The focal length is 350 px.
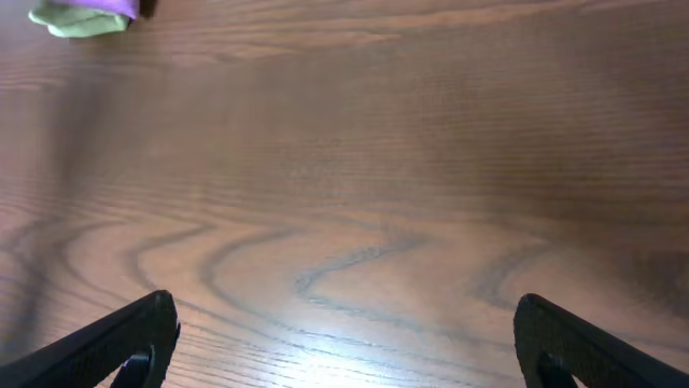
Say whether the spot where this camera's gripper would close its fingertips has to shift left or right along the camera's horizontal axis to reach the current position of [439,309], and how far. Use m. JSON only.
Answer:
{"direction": "right", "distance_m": 0.069}

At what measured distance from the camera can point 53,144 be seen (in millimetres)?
443

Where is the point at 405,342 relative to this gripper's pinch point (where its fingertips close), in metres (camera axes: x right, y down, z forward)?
(0.045, 0.070, 0.149)

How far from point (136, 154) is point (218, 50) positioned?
0.148 metres

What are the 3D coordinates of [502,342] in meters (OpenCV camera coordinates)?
(0.104, 0.097, 0.225)

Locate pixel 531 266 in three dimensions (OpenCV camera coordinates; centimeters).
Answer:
(12.6, 4.9, 23.0)

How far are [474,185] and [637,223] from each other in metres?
0.100

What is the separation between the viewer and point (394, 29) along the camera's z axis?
1.029ft

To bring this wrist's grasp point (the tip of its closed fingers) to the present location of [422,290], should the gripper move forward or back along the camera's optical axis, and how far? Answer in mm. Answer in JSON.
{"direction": "forward", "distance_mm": 154}

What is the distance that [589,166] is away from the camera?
23.4 cm

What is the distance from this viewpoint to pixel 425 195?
26.6 centimetres

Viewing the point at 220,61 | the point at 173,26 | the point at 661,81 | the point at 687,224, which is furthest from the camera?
the point at 173,26

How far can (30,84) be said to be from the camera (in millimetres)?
499

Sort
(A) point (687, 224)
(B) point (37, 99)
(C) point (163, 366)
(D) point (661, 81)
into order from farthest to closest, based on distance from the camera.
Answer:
(B) point (37, 99)
(D) point (661, 81)
(A) point (687, 224)
(C) point (163, 366)

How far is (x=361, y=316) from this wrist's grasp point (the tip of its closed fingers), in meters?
0.175

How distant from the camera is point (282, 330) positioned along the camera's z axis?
277mm

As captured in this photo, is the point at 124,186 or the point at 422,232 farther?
the point at 124,186

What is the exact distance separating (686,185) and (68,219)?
1.831ft

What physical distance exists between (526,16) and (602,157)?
0.127 m

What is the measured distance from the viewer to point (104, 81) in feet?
1.447

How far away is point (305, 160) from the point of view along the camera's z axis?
31.0 centimetres

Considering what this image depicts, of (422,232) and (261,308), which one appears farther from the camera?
(261,308)

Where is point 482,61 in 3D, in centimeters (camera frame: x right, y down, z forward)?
(11.3, -10.4, 27.8)

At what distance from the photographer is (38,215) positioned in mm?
418

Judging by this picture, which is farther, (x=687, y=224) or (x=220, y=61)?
(x=220, y=61)

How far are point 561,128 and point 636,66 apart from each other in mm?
64

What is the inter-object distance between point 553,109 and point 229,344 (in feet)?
1.022
